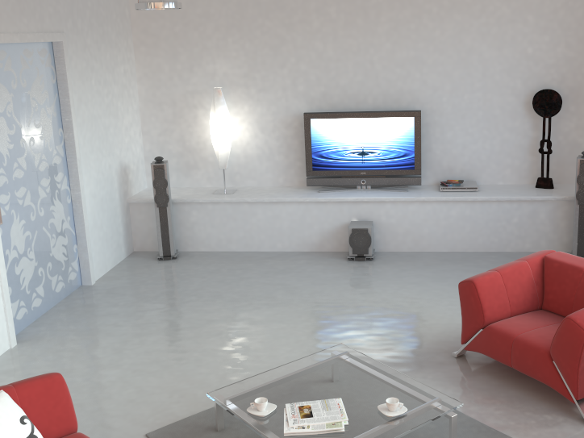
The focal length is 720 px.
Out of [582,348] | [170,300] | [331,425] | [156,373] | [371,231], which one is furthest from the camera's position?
[371,231]

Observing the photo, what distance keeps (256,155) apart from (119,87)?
177cm

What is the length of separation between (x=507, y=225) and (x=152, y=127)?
14.5 ft

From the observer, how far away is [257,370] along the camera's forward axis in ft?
17.9

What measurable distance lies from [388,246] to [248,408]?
164 inches

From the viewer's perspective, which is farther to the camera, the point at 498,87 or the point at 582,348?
the point at 498,87

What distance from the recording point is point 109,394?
5256 mm

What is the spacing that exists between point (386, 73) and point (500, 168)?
175cm

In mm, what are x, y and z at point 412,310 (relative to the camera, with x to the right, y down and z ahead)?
(1091, 831, 6429)

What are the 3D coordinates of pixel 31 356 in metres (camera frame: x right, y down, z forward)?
(-2.10, 1.11, 5.95)

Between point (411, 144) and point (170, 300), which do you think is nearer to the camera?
point (170, 300)

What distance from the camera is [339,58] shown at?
27.2ft

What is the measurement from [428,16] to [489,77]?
0.99 m

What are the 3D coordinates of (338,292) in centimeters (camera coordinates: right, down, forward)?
(46, 72, 699)

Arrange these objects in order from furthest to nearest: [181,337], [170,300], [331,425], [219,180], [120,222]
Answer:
[219,180]
[120,222]
[170,300]
[181,337]
[331,425]

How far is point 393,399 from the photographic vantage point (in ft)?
13.9

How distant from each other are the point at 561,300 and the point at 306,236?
362 centimetres

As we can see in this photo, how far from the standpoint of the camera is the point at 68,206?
7.31 metres

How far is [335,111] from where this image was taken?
847 cm

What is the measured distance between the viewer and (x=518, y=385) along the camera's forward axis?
4.99 meters

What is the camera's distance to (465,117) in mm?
8228

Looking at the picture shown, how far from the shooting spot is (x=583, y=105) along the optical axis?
7.96m

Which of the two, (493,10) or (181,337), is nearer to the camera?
(181,337)
